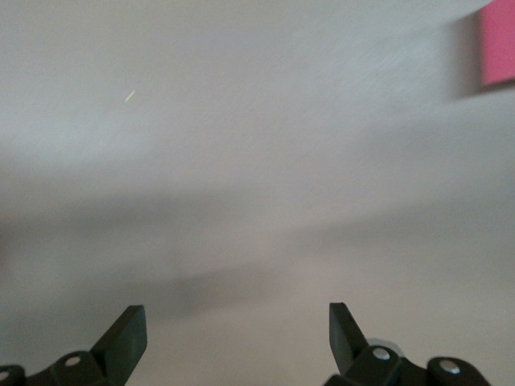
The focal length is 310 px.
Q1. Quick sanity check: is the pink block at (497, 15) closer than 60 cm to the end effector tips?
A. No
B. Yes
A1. B

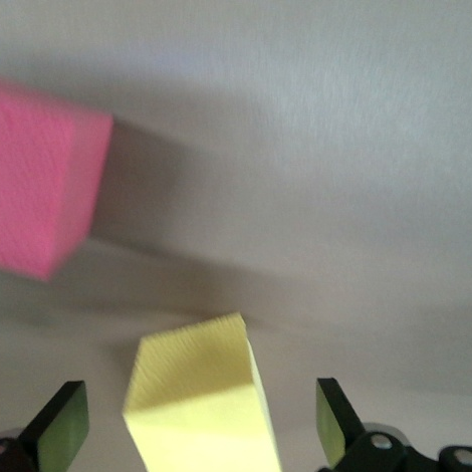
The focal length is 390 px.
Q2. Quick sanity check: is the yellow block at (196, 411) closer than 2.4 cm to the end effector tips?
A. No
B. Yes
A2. B

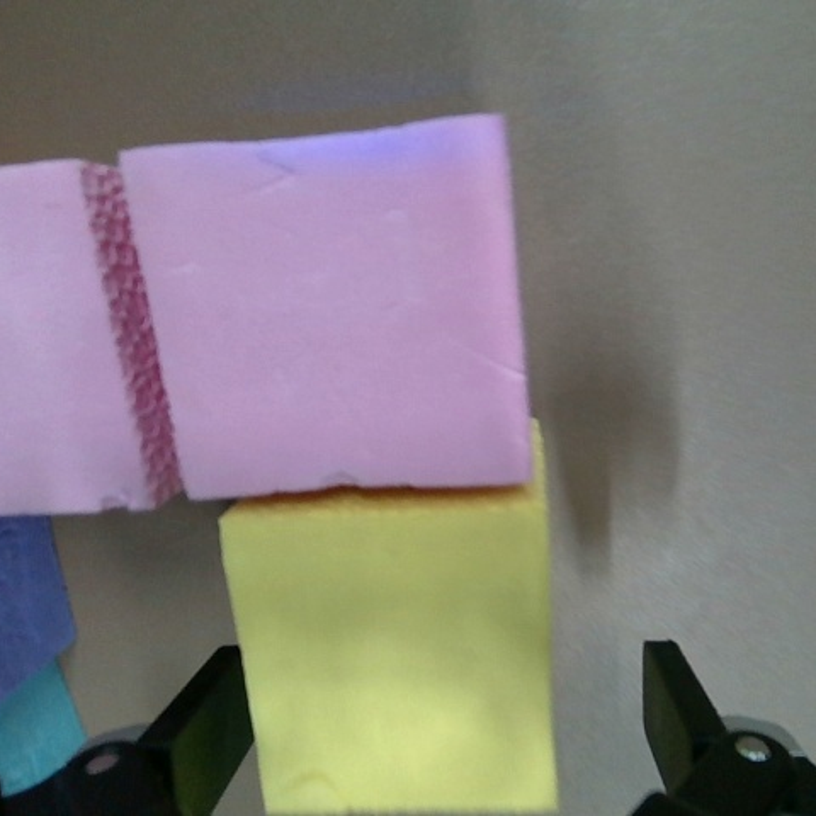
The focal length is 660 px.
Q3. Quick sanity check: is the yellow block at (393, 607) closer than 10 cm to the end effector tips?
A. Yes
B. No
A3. A

